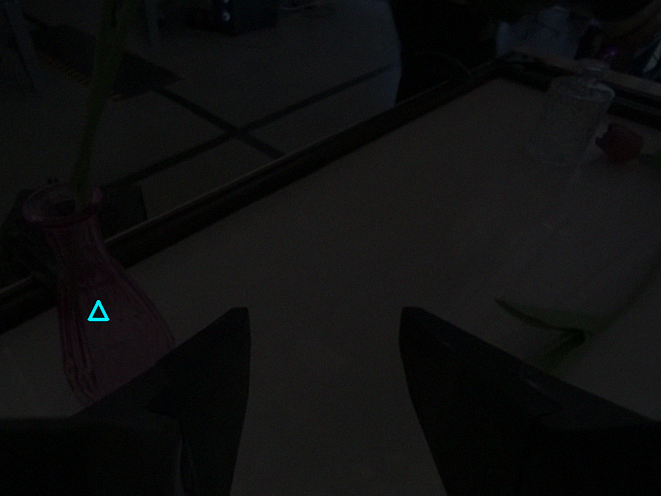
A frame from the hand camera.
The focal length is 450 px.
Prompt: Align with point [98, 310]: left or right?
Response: Left

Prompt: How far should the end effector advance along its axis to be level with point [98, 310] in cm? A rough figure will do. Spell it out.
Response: Twelve centimetres

